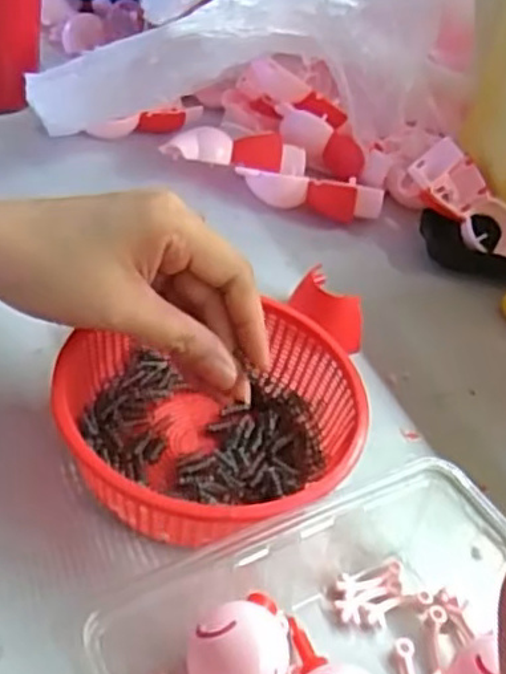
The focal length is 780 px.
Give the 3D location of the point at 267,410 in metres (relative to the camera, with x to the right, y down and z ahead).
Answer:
(0.007, 0.035, 0.394)

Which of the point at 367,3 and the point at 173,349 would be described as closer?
the point at 173,349

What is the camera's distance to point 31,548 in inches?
13.13

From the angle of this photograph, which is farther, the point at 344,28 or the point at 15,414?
the point at 344,28

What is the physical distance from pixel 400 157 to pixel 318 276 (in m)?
0.156

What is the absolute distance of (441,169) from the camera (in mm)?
538

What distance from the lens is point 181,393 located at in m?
0.403

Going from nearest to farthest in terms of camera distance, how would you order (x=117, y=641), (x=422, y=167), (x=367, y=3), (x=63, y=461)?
(x=117, y=641) < (x=63, y=461) < (x=367, y=3) < (x=422, y=167)

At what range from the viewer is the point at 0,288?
32.5cm

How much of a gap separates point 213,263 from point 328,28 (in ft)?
0.733

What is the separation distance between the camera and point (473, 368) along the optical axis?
0.499 meters

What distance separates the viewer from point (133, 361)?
15.75 inches

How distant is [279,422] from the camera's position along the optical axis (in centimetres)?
38.8

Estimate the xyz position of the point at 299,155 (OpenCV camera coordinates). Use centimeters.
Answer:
(3.5, -13.5, 56.6)

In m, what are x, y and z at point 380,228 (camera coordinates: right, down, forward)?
(0.094, -0.080, 0.563)

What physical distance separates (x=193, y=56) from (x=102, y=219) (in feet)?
0.656

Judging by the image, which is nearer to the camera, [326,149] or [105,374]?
[105,374]

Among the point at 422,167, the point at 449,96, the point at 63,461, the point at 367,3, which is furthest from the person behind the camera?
the point at 449,96

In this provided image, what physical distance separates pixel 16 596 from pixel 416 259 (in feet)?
1.100

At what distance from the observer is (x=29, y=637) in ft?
1.004

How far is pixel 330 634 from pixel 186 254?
0.162 metres

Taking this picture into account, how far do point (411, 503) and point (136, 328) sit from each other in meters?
0.154

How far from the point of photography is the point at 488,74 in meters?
0.553
